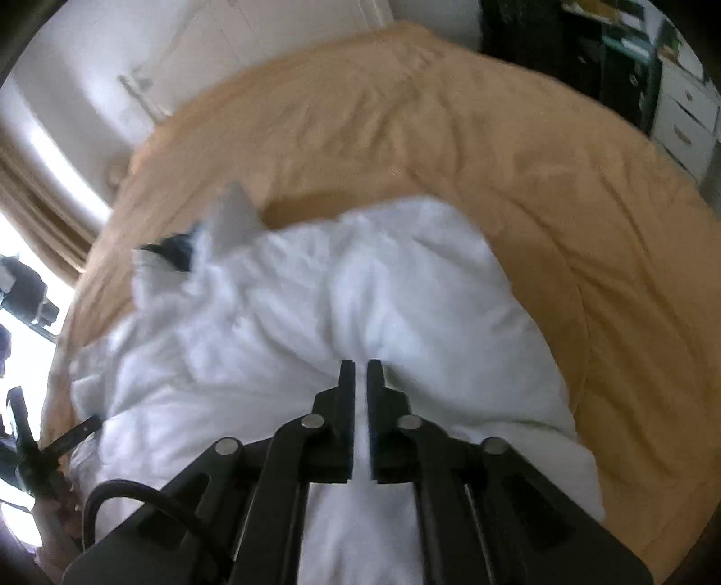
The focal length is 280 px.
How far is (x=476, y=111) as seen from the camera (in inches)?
12.43

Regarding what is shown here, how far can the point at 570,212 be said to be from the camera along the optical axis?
192 mm

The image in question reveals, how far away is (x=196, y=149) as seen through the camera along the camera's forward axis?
0.64m

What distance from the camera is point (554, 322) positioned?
16.1cm

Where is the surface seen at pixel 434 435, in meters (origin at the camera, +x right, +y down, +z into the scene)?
(0.022, 0.039, 0.070)

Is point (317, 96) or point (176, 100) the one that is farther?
point (176, 100)

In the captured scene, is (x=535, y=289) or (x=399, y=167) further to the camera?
(x=399, y=167)

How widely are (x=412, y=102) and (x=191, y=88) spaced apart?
1379mm

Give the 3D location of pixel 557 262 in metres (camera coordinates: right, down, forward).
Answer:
(0.161, -0.028, 0.178)

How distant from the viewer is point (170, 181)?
0.58m

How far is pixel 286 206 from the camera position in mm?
311

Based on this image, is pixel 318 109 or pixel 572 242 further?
pixel 318 109

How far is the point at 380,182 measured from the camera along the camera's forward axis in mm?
279

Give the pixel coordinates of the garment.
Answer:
(316,315)

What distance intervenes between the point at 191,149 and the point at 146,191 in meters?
0.20

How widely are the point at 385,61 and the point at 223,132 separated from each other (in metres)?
0.51

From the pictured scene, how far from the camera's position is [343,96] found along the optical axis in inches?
18.98

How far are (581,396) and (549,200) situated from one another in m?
0.18
